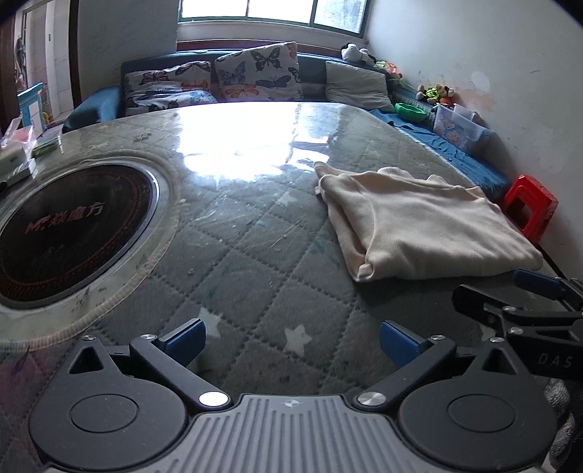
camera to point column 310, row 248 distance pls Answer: Somewhere near 23.3 centimeters.
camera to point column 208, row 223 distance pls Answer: Somewhere near 23.9 centimeters.
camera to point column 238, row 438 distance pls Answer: Somewhere near 4.9 centimeters.
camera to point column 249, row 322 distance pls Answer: Somewhere near 17.5 centimeters.
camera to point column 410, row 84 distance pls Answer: Somewhere near 209.7 centimeters.
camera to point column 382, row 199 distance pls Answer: Somewhere near 25.1 centimeters.
